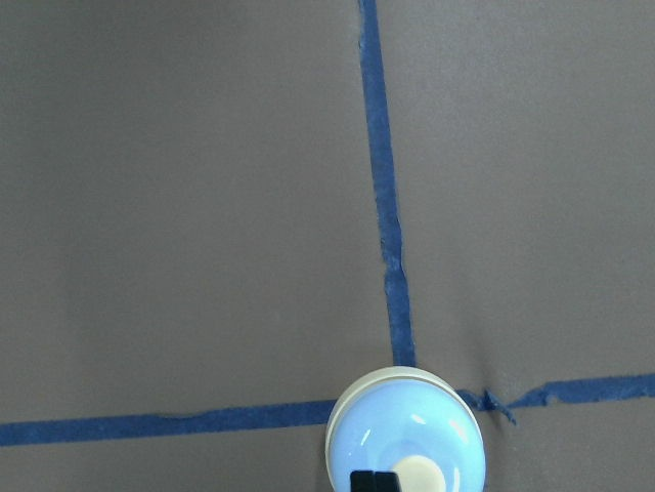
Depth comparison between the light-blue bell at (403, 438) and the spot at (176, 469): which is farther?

The spot at (176, 469).

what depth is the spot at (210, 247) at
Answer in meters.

About 0.214 m.

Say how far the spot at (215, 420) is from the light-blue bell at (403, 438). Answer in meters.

About 0.086 m.

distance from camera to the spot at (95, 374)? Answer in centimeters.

About 21.1 cm.

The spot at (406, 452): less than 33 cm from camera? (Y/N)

Y.

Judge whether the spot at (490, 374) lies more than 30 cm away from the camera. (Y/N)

N.

